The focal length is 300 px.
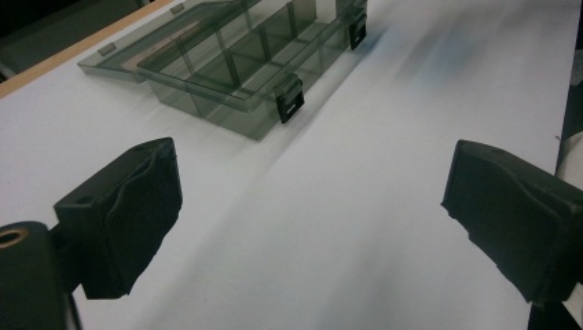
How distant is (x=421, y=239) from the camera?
0.16 m

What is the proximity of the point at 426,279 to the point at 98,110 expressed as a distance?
317 mm

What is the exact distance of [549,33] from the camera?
276 millimetres

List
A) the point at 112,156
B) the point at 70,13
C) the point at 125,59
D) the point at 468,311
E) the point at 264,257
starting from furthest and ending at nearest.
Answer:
1. the point at 70,13
2. the point at 125,59
3. the point at 112,156
4. the point at 264,257
5. the point at 468,311

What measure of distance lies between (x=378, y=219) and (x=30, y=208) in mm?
248

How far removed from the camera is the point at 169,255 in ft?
0.58

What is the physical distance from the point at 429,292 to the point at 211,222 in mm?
130

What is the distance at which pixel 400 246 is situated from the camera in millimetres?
163

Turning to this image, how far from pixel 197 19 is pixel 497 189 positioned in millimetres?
423

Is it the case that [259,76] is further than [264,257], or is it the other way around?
[259,76]

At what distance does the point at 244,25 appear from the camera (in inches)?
13.40

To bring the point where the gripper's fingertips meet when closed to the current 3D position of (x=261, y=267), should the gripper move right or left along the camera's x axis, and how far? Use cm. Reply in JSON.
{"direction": "left", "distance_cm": 2.6}

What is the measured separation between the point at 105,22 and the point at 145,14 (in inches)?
56.44

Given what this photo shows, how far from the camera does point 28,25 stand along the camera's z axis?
137.4 centimetres

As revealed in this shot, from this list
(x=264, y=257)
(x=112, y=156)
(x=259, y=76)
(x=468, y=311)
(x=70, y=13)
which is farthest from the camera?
(x=70, y=13)

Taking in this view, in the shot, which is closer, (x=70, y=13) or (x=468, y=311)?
(x=468, y=311)

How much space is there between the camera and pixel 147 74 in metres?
0.25

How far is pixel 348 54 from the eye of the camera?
29.7cm

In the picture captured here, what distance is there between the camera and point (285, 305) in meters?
0.15

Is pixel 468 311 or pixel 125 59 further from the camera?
pixel 125 59

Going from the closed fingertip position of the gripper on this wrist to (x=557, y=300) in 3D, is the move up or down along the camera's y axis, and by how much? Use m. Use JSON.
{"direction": "down", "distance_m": 0.028}

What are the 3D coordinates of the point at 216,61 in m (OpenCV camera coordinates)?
(-0.062, -0.087, 0.248)

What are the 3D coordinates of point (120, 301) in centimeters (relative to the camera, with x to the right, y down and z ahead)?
(-9.5, 7.6, 16.4)

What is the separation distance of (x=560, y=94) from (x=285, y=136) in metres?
0.21

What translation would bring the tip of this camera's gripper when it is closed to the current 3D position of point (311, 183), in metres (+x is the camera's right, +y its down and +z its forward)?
(0.003, 0.010, 0.087)

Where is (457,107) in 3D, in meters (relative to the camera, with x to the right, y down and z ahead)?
(0.127, -0.044, 0.228)

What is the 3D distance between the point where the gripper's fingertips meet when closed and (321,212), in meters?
0.08
